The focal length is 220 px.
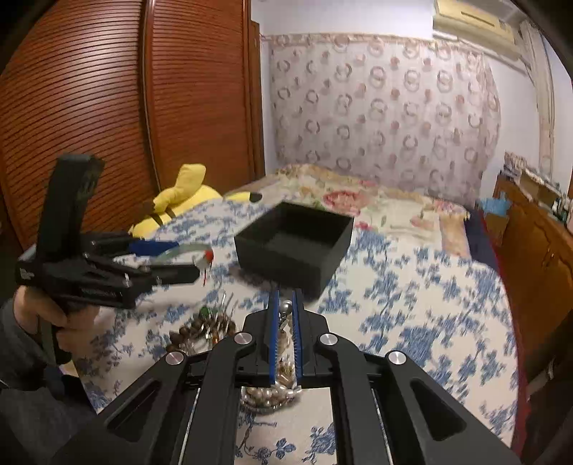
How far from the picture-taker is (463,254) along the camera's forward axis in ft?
2.413

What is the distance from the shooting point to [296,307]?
10.4 cm

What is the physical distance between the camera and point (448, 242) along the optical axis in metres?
0.811

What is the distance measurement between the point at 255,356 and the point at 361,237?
33.7 centimetres

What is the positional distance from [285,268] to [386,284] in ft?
0.468

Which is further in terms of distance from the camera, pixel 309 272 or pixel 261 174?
pixel 261 174

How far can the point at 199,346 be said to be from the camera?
8.07 inches

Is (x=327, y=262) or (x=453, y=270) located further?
(x=453, y=270)

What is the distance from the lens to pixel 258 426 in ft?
0.469

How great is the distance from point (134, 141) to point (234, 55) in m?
0.795

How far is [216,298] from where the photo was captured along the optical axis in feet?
0.904

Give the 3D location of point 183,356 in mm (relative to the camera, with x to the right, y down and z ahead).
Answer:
(-37, 41, 65)

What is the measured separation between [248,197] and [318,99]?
1615 mm

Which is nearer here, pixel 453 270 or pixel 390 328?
pixel 390 328

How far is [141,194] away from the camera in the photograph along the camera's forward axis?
821 millimetres

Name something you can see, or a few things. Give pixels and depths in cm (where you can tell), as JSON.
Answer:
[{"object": "pearl necklace", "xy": [285, 308]}, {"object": "black box", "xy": [297, 247], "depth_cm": 35.8}]

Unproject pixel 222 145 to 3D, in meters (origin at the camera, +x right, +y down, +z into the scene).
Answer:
(-0.359, -0.548, 1.146)

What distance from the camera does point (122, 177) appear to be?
70.7 centimetres
